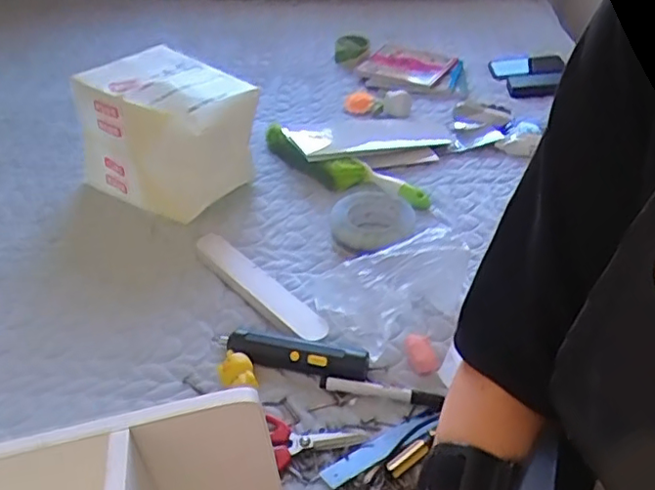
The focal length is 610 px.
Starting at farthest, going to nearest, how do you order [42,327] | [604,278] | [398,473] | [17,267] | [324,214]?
[324,214] → [17,267] → [42,327] → [398,473] → [604,278]

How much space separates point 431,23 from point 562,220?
4.130ft

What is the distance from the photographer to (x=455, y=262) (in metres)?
0.741

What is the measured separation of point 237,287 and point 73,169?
0.387 meters

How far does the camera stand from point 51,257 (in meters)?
0.843

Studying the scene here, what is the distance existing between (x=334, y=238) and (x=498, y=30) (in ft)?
2.753

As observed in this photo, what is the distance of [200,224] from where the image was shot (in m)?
0.866

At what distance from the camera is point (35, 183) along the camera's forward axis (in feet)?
3.315

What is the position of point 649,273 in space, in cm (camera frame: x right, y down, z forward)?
(11.7, 1.0, 22.0)

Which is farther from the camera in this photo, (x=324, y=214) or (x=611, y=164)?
(x=324, y=214)

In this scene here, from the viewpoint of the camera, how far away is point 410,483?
0.570 meters

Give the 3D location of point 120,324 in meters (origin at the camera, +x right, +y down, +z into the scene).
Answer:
(-0.250, 0.096, 0.736)

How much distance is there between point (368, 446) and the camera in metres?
0.601

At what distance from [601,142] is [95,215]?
2.602 ft

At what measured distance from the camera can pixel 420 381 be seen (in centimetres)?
68.9

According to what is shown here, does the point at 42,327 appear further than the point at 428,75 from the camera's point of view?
No

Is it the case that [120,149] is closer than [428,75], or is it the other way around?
[120,149]

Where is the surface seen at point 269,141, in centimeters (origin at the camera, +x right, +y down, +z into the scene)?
(-10.7, -19.1, 111.5)

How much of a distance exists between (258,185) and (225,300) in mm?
268

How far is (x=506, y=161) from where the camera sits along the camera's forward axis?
104.3 centimetres

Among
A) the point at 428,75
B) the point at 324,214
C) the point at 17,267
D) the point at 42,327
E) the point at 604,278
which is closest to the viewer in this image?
the point at 604,278

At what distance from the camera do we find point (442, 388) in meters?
0.653

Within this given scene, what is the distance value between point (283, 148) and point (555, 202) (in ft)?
2.916
